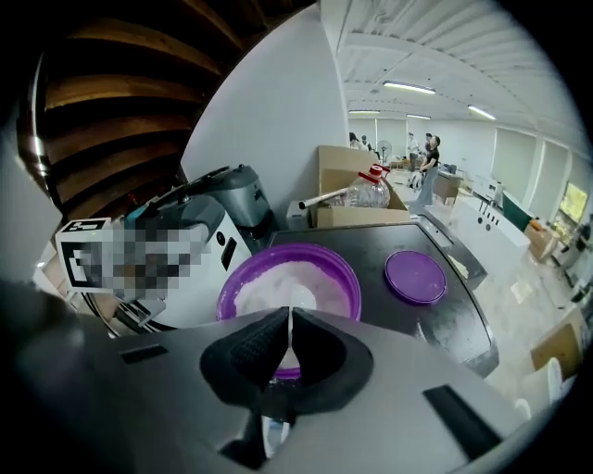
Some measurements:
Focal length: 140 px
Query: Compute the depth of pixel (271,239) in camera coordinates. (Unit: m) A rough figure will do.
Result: 0.52 metres
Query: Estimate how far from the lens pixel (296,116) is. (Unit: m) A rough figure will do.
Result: 0.93 metres
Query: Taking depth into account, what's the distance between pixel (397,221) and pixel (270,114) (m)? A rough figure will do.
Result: 1.24 metres
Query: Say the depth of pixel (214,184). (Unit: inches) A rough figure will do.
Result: 31 inches
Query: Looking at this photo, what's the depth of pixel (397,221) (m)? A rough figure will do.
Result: 0.61 metres
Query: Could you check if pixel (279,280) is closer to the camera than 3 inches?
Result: no
